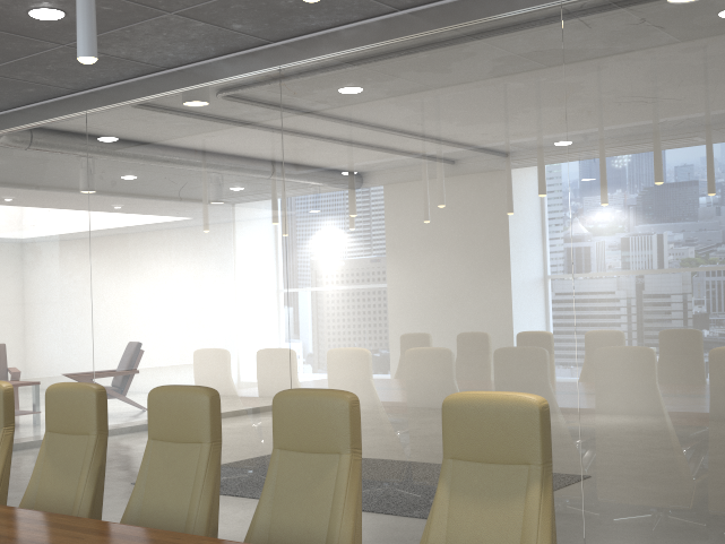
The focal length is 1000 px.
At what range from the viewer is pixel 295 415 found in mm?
4217

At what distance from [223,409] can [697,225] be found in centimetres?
344

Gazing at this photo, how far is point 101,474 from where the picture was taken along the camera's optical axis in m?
4.97

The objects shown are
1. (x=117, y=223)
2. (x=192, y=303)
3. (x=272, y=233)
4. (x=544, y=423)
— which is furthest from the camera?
(x=117, y=223)

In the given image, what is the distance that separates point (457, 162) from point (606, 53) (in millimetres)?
1033

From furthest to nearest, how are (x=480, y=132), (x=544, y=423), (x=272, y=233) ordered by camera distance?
(x=272, y=233) > (x=480, y=132) > (x=544, y=423)

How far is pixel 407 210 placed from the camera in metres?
6.03

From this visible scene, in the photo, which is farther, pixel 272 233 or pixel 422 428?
pixel 272 233

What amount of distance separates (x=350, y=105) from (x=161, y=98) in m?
1.74

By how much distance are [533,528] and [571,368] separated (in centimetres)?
194

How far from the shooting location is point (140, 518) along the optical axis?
183 inches

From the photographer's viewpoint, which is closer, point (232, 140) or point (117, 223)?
point (232, 140)

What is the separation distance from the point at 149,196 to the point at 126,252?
1.61ft

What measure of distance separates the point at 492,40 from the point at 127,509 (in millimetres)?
3210

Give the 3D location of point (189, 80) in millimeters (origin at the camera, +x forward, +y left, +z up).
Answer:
(7084, 1228, 1355)

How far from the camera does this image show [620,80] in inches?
207

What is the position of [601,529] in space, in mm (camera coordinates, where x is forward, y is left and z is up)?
(5302, -1251, -1354)

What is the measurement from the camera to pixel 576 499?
539 centimetres

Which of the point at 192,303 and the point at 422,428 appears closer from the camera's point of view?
the point at 422,428

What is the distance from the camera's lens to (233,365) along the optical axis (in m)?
6.85

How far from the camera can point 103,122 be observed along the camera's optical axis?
768 centimetres

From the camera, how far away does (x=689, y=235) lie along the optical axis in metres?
5.04

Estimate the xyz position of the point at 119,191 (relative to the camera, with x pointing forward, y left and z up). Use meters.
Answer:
(7.56, 1.85, 0.61)
